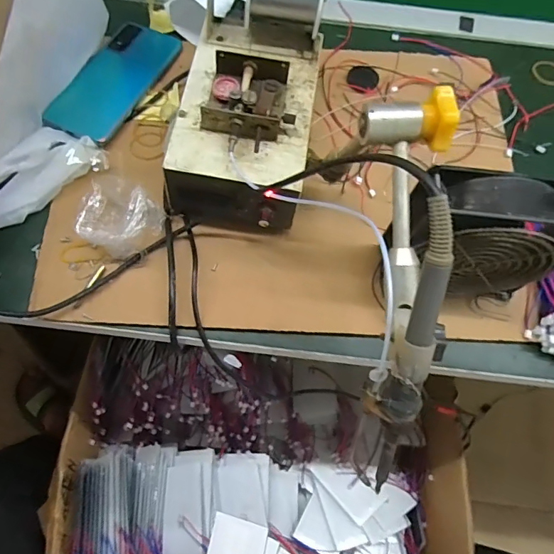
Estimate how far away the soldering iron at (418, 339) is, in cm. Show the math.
Edge pixels: (449, 203), (377, 490)
Actual size across the line of sight ≈ 16.6 cm
Apparent size = sqrt((449 - 377)^2 + (490 - 203)^2) = 296 px
Focal length ≈ 440 px
Depth = focal length * actual size / apparent size = 440 * 16.6 / 296 = 24.7 cm
